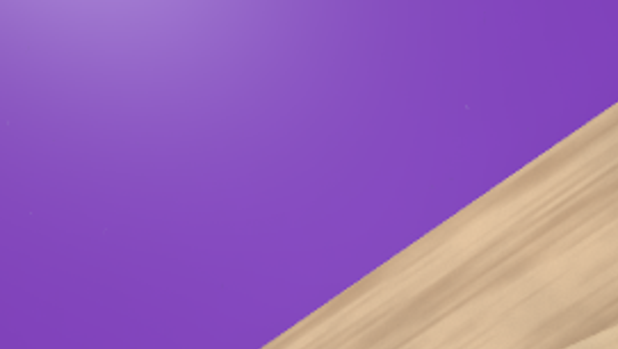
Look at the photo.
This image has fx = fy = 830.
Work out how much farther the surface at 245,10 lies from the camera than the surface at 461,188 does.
5.5 cm.

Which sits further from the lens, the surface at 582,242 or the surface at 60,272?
The surface at 60,272.

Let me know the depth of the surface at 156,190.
40.5 cm.

